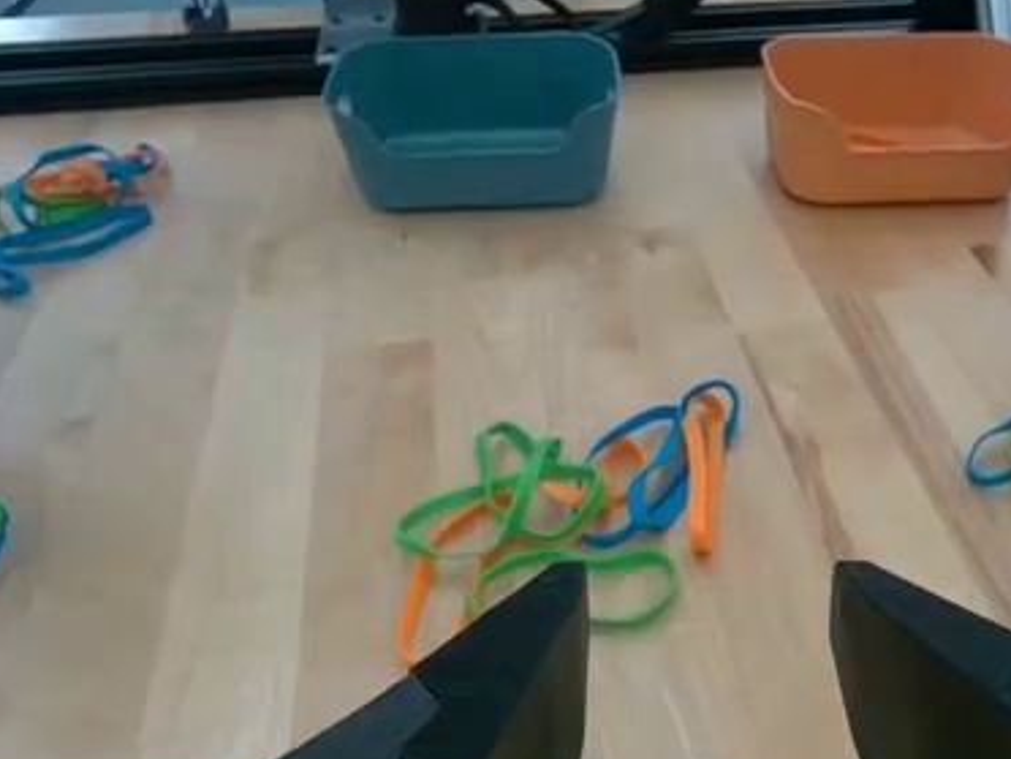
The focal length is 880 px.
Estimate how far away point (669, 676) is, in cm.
28.5
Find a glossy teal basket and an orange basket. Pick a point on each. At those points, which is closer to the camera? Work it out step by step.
Glossy teal basket: at (471, 115), depth ≈ 52.6 cm
Orange basket: at (911, 153), depth ≈ 46.2 cm
Depths: 46.2 < 52.6
Closer to the camera: orange basket
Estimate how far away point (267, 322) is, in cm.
41.3
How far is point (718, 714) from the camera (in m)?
0.275
